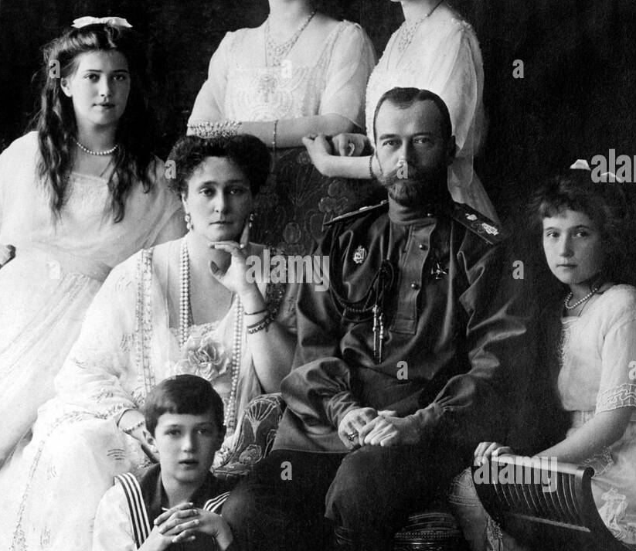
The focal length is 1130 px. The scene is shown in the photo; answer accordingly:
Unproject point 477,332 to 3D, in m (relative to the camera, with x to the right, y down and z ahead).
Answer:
(0.65, 0.23, 4.60)

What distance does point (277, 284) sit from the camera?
466cm

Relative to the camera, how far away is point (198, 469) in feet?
14.9

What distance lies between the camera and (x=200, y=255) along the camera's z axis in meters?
4.67

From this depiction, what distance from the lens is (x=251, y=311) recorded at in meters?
4.61

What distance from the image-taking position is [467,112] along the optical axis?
15.5ft

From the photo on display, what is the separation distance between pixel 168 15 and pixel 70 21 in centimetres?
42

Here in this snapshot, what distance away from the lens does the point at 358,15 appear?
4.78m

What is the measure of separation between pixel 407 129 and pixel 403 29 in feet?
1.47

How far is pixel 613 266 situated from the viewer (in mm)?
4710

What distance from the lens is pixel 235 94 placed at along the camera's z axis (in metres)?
4.73

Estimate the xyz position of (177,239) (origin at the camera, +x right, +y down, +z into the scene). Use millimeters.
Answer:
(-589, -149, 4706)

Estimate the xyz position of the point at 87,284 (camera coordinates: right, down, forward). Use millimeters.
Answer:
(-972, 39, 4726)

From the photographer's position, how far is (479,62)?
4757mm

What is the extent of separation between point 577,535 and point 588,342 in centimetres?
78

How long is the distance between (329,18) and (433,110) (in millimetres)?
597

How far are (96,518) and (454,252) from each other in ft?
5.93

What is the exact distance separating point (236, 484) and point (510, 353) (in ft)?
4.06
